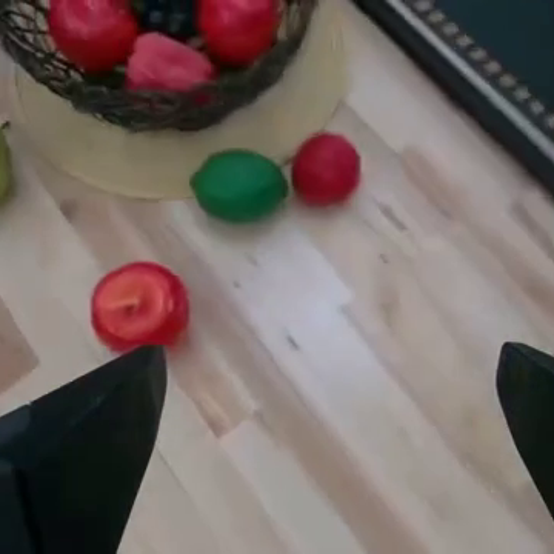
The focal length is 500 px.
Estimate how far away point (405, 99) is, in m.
0.535
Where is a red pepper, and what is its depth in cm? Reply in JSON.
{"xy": [170, 66], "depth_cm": 45.4}
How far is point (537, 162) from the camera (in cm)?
50.1
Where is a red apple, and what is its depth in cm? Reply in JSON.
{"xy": [91, 23], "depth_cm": 46.7}
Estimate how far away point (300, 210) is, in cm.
49.2
